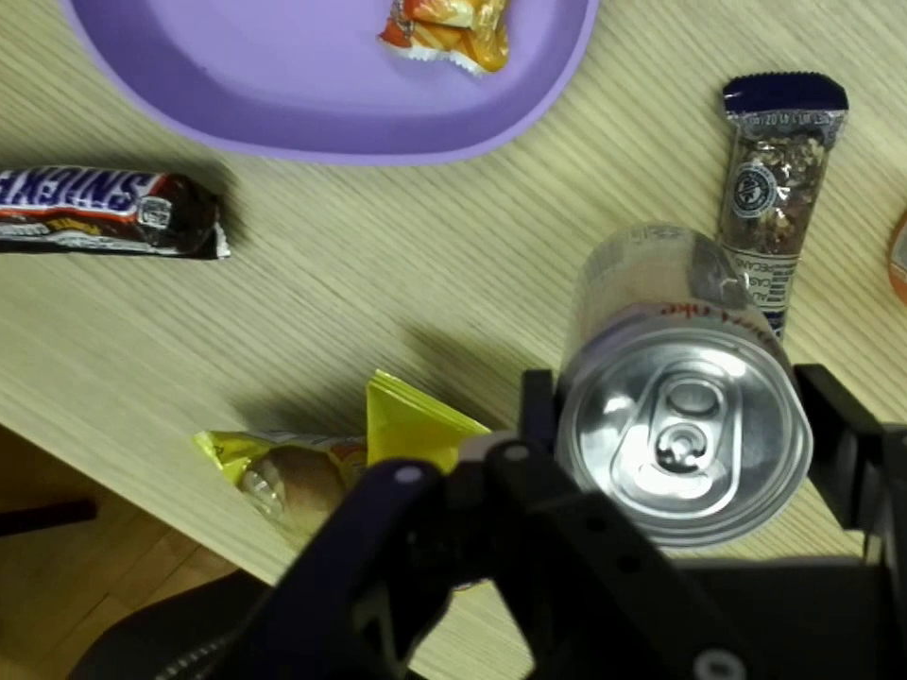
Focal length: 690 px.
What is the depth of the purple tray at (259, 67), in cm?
24.0
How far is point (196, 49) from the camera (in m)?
0.26
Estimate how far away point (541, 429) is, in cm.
13.9
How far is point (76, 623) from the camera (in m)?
1.34
